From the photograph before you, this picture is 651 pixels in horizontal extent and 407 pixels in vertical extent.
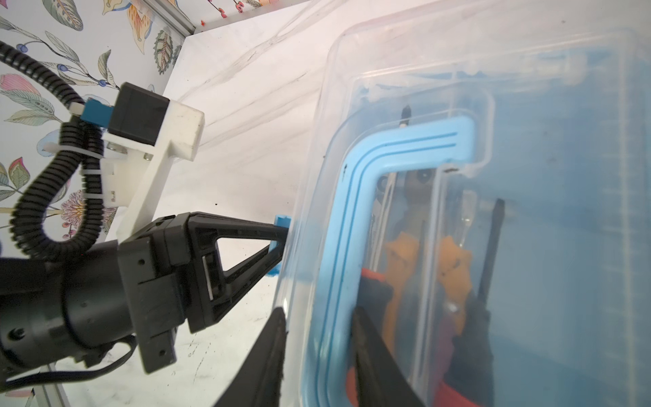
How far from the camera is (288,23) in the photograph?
14.41 inches

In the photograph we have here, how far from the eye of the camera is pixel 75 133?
0.133 metres

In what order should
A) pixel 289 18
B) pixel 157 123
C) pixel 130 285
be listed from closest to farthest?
pixel 130 285, pixel 157 123, pixel 289 18

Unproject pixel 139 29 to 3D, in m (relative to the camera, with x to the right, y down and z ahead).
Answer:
(-0.399, -0.344, 0.512)

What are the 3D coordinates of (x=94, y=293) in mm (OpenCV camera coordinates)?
(-119, 51, 122)

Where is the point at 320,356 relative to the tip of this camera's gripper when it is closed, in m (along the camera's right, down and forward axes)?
(0.003, 0.010, -0.005)

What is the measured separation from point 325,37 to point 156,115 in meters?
0.262

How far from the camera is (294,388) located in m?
0.094

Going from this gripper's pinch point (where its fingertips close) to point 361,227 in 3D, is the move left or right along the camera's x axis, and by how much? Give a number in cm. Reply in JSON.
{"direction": "right", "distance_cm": 2.0}

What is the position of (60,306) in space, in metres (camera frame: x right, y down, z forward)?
(-0.129, 0.054, 0.115)

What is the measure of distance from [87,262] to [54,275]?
1.3 centimetres

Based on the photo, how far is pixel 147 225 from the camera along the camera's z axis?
0.469ft

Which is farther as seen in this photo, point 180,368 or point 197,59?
point 197,59

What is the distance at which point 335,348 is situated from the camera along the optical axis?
0.088m

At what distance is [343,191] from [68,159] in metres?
0.156

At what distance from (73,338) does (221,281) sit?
73 mm

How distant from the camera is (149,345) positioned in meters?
0.113

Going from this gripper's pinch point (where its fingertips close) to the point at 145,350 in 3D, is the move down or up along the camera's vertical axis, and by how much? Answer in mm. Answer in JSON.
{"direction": "down", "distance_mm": 23}

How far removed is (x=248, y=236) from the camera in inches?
6.40

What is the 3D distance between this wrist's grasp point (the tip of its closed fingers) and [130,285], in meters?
0.091

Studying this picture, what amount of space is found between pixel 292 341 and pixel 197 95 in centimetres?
47.1

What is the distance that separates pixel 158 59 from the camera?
552 mm

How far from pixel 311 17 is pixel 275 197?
0.261m

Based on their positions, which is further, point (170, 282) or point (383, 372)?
point (170, 282)

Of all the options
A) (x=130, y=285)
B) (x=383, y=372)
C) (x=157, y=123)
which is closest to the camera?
(x=383, y=372)

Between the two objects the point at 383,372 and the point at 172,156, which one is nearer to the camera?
the point at 383,372

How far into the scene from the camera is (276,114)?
32.6 centimetres
